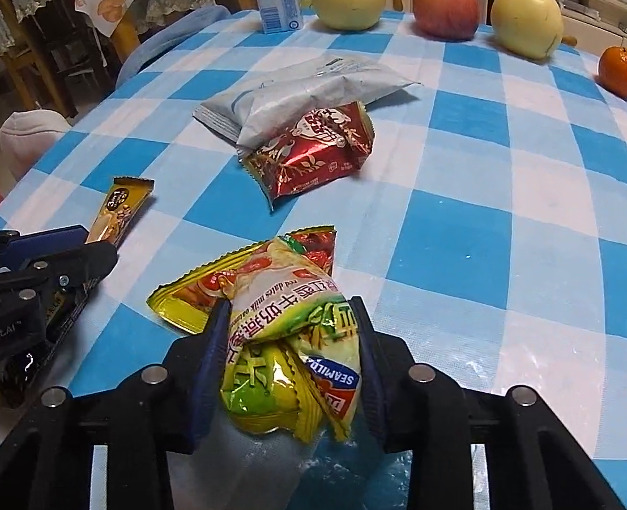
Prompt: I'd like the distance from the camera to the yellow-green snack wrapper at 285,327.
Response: About 96 millimeters.

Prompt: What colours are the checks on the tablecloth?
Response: Blue and white

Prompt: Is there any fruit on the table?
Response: Yes, there are several pieces of fruit at the far side of the table.

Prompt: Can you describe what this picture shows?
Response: A black gripper holds a colourful snack packet over a checked tablecloth, with other wrapped snacks and some fruit further back on the table.

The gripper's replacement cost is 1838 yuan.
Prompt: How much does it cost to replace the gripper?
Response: Replacing the gripper costs 1838 yuan.

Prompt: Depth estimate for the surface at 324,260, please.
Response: About 141 millimeters.

